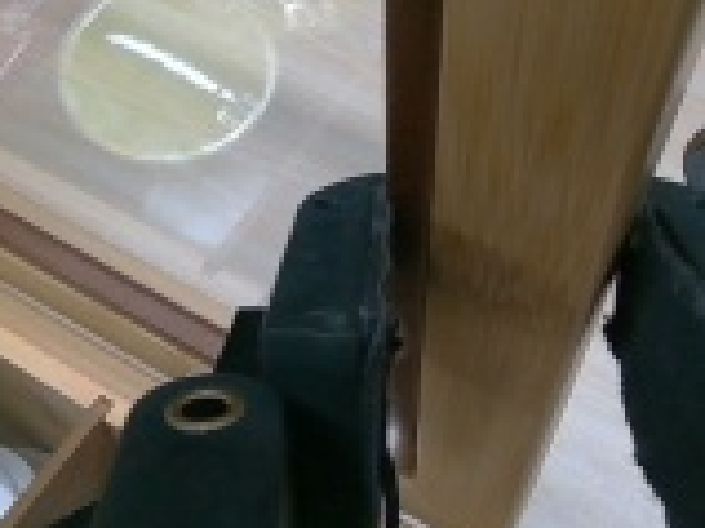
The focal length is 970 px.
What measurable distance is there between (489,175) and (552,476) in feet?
0.63

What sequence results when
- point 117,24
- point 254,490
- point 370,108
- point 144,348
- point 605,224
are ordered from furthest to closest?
point 117,24 > point 370,108 > point 144,348 > point 605,224 > point 254,490

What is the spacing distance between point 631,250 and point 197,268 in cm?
21.8

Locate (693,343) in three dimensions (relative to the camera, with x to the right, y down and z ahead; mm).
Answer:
(28, 7, 78)

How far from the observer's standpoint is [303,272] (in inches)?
3.21

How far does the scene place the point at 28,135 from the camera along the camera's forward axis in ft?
1.07

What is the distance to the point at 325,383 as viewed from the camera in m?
0.07

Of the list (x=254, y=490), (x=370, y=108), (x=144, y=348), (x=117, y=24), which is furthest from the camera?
(x=117, y=24)

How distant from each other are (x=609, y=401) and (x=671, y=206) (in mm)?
189

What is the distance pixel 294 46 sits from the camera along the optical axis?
1.138ft

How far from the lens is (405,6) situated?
7.4 cm

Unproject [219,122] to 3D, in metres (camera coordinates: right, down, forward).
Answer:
(-0.045, -0.049, 0.329)

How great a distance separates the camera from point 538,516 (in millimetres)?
255

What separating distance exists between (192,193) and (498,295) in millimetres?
228

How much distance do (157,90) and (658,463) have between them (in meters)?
0.28

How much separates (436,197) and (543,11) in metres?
0.03

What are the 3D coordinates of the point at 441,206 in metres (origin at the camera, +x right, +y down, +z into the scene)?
(0.008, -0.005, 0.089)

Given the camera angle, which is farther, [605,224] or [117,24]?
[117,24]

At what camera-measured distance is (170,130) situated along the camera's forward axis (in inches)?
12.85

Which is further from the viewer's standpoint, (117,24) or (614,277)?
(117,24)

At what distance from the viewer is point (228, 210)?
308 millimetres

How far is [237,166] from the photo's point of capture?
318 mm

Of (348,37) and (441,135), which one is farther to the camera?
(348,37)
